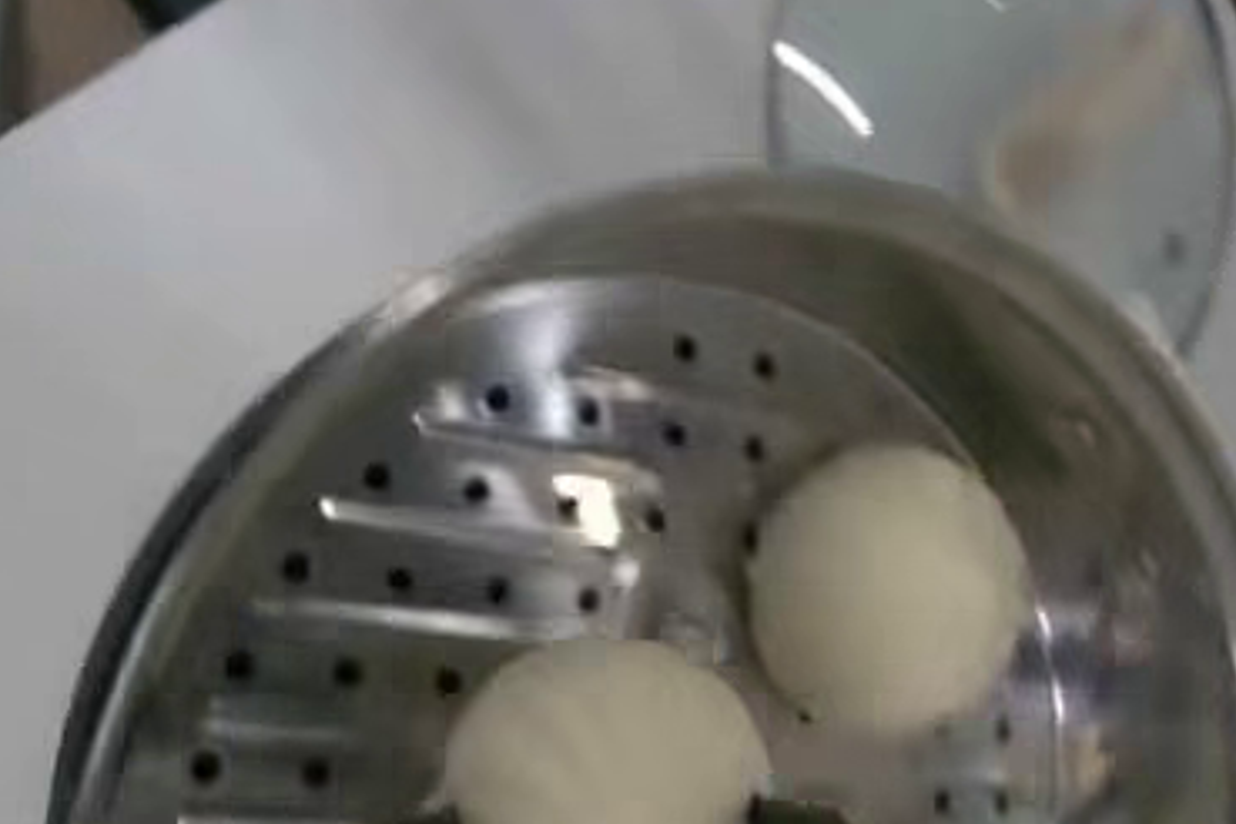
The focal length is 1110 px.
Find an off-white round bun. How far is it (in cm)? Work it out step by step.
Location: (892, 571)
Edges: (889, 447), (889, 735)
Span in the image = 735 - 447 = 288 px
Physical span ≈ 7.5 cm
Distance = focal length * physical span / span in the image = 1110 * 7.5 / 288 = 28.9 cm
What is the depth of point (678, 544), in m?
0.291
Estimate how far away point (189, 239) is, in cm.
38.0
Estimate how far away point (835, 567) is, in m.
0.278
